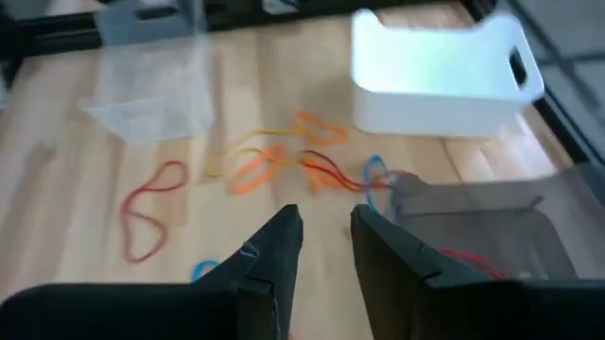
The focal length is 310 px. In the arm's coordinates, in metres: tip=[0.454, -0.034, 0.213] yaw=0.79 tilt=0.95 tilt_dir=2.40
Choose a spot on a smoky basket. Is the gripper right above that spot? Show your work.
Smoky basket: at (492, 222)
Where the gripper would land: (325, 314)
Gap right in the image ~ 0.178 m
Gap up in the image ~ 0.085 m
Image right, in the arm's axes = (cos(yaw), sin(yaw)) = (cos(0.79), sin(0.79)) = (0.704, 0.710)
Image up, in the arm's axes = (-sin(yaw), cos(yaw)) = (-0.710, 0.704)
Move = gap right * image right + gap up * image up = 0.178 * (0.704, 0.710) + 0.085 * (-0.710, 0.704) = (0.065, 0.186) m
New position = tip + move = (0.454, -0.034) + (0.065, 0.186) = (0.519, 0.152) m
Distance to move = sqrt(0.065**2 + 0.186**2) = 0.197 m
Lined up (within 0.02 m)? 0.197 >= 0.02, so no
